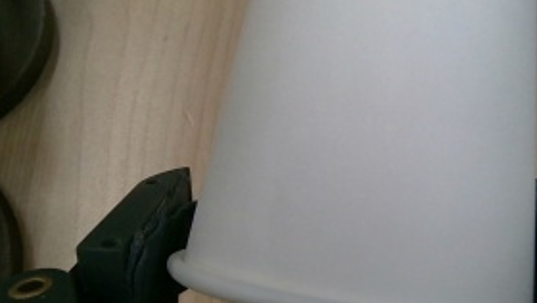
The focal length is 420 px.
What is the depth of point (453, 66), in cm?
6.6
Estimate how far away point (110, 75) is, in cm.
18.1
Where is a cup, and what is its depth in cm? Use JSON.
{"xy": [378, 140], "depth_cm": 6.4}
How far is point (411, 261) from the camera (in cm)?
6.2
